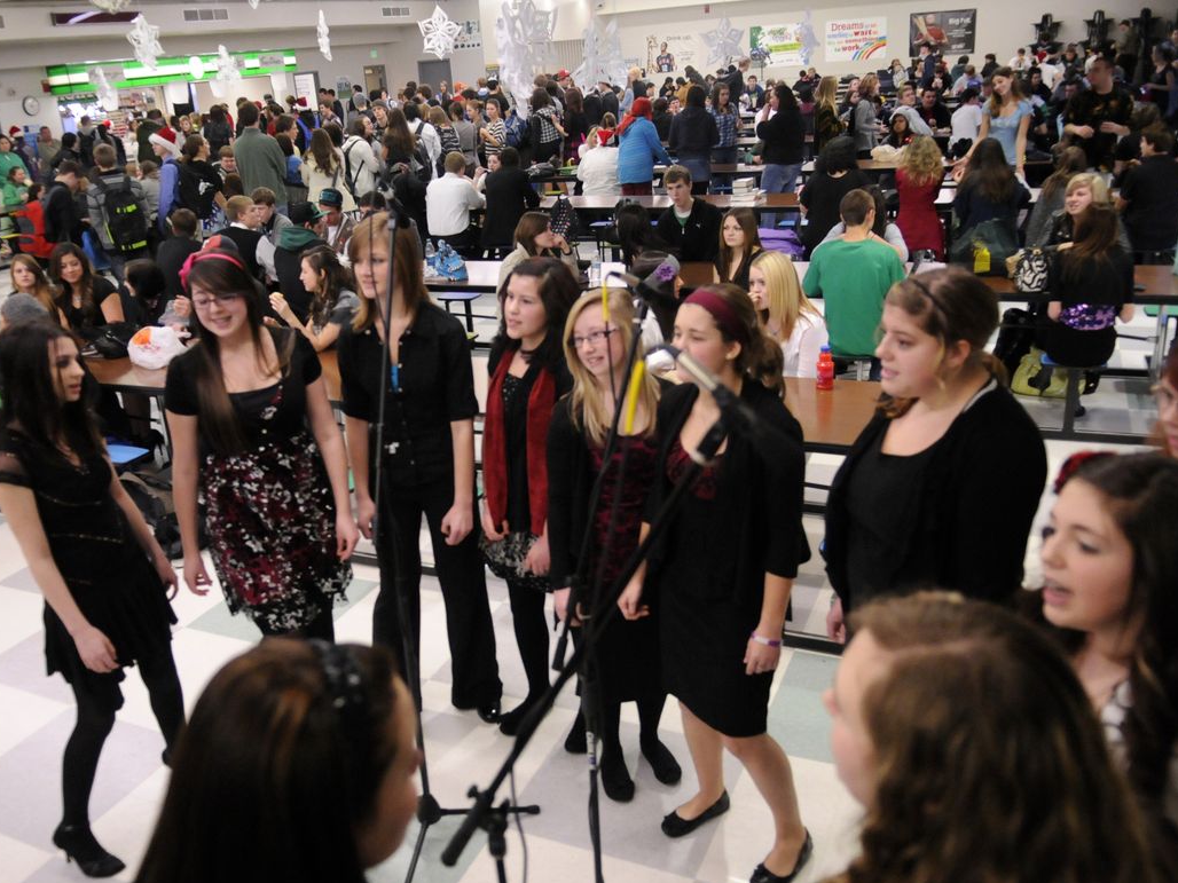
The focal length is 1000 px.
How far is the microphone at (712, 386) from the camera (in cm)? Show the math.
Opposite edges: (652, 349), (753, 427)
True size across the view ≈ 16.1 cm
Size in pixels = √((753 - 652)² + (427 - 349)²) = 128 px
Depth = focal length · true size / size in pixels = 1000 · 16.1 / 128 = 125.8 cm
